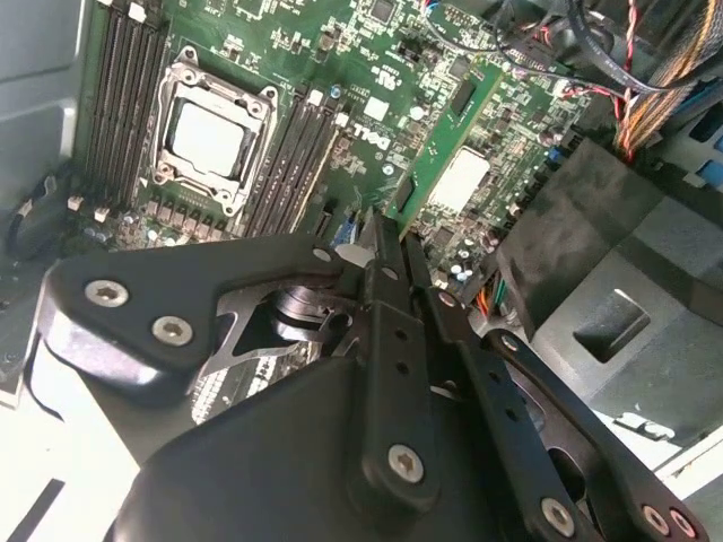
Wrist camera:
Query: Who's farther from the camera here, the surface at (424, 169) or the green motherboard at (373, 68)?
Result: the green motherboard at (373, 68)
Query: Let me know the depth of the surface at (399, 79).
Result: about 28.5 cm
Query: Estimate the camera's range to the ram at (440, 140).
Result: about 16.8 cm
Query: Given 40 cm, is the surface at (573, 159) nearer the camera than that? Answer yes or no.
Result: yes
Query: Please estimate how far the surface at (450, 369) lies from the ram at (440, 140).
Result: about 9.6 cm
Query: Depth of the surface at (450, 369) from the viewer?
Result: about 10.5 cm
